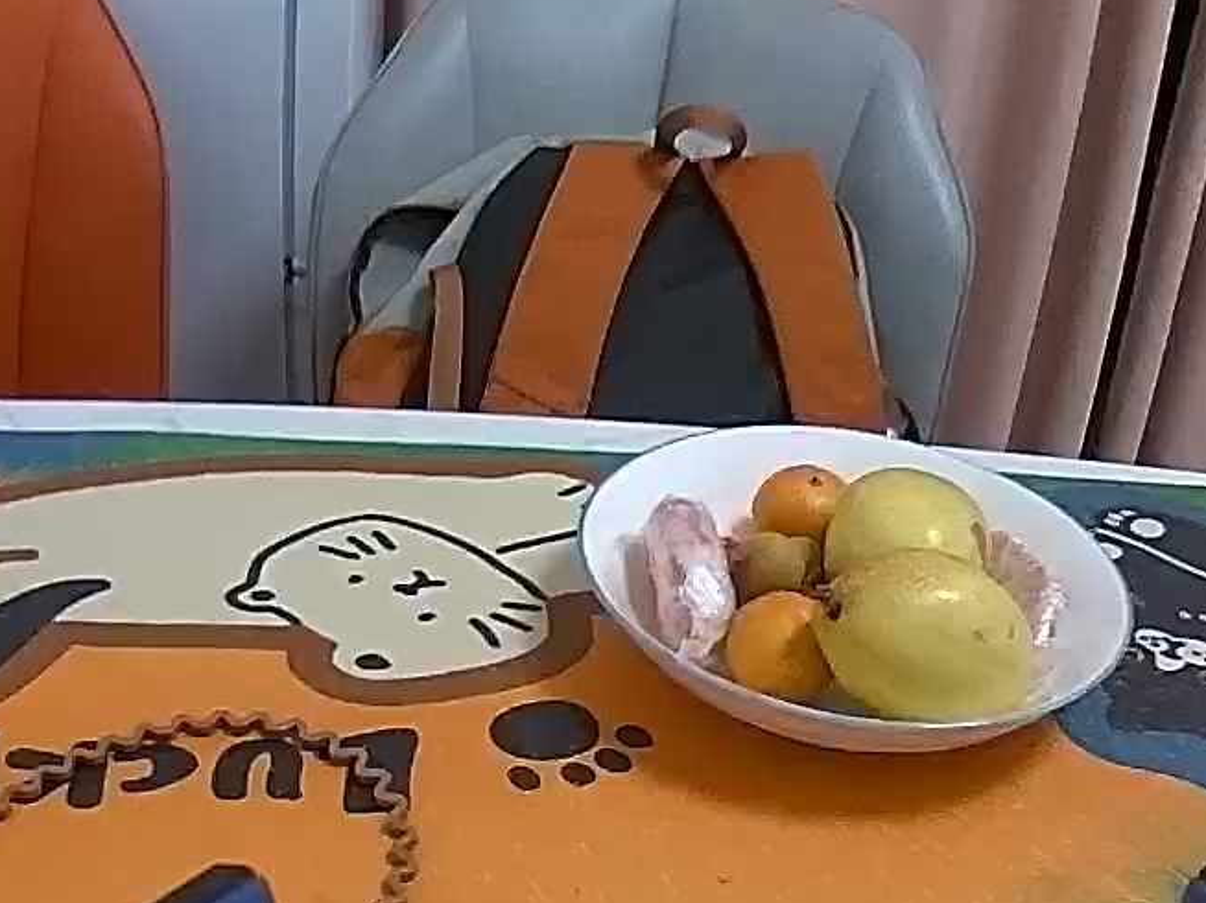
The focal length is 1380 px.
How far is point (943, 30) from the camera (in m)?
1.64
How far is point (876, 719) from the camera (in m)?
0.46
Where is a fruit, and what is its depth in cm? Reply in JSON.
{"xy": [926, 640], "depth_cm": 43.7}
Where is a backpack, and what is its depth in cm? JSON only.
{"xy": [578, 282], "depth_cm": 89.1}
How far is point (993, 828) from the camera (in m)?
0.45
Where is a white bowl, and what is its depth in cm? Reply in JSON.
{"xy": [721, 465], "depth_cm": 58.1}
